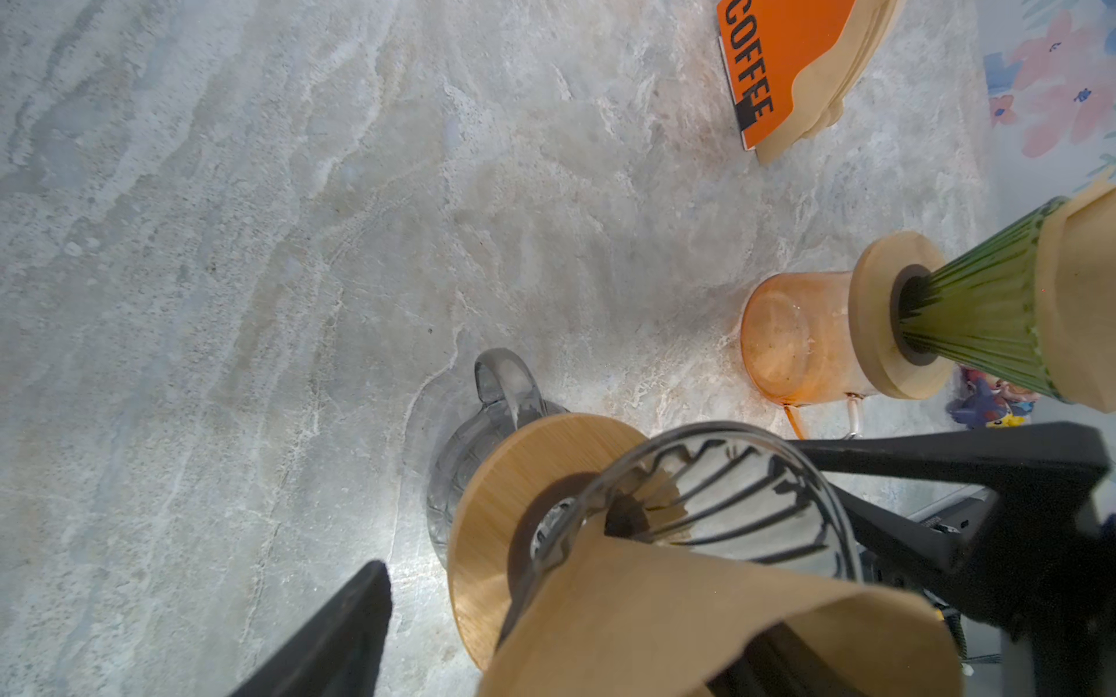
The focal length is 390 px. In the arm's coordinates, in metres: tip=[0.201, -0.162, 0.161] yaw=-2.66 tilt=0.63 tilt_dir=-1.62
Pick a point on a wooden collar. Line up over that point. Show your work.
Wooden collar: at (507, 488)
Going straight down, the gripper lands at: (499, 520)
Offset right in the picture ≈ 0.003 m
Offset up in the picture ≈ 0.010 m
Picture right, in the arm's axes = (cos(yaw), sin(yaw)) = (cos(-2.66), sin(-2.66)) = (-0.886, -0.463)
Picture up, in the arm's axes = (-sin(yaw), cos(yaw)) = (0.463, -0.886)
Move = offset right · picture right + offset up · picture up = 0.003 · (-0.886, -0.463) + 0.010 · (0.463, -0.886) = (0.002, -0.010) m
Goal = tip + move = (0.201, -0.162) + (0.002, -0.010) = (0.203, -0.172) m
Distance to move = √(0.002² + (-0.010)²) = 0.010 m
Lined up before the move (within 0.02 m)? 0.010 < 0.02, so yes
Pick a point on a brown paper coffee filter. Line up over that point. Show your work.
Brown paper coffee filter: at (695, 622)
Going straight down, the gripper lands at: (499, 520)
Offset right in the picture ≈ 0.015 m
Offset up in the picture ≈ 0.006 m (measured parallel to the ground, though from here the point appears below the landing spot)
Picture right, in the arm's axes = (cos(yaw), sin(yaw)) = (cos(-2.66), sin(-2.66)) = (-0.886, -0.463)
Picture up, in the arm's axes = (-sin(yaw), cos(yaw)) = (0.463, -0.886)
Move = offset right · picture right + offset up · picture up = 0.015 · (-0.886, -0.463) + 0.006 · (0.463, -0.886) = (-0.011, -0.012) m
Goal = tip + move = (0.201, -0.162) + (-0.011, -0.012) = (0.190, -0.174) m
Distance to move = √((-0.011)² + (-0.012)²) = 0.016 m
Lined up before the move (within 0.02 m)? 0.016 < 0.02, so yes
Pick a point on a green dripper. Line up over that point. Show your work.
Green dripper: at (978, 326)
Going straight down, the gripper lands at: (499, 520)
Offset right in the picture ≈ 0.241 m
Offset up in the picture ≈ 0.071 m
Picture right, in the arm's axes = (cos(yaw), sin(yaw)) = (cos(-2.66), sin(-2.66)) = (-0.886, -0.463)
Picture up, in the arm's axes = (-sin(yaw), cos(yaw)) = (0.463, -0.886)
Move = offset right · picture right + offset up · picture up = 0.241 · (-0.886, -0.463) + 0.071 · (0.463, -0.886) = (-0.181, -0.174) m
Goal = tip + move = (0.201, -0.162) + (-0.181, -0.174) = (0.020, -0.336) m
Distance to move = √((-0.181)² + (-0.174)²) = 0.251 m
Lined up before the move (within 0.02 m)? 0.251 ≥ 0.02, so no
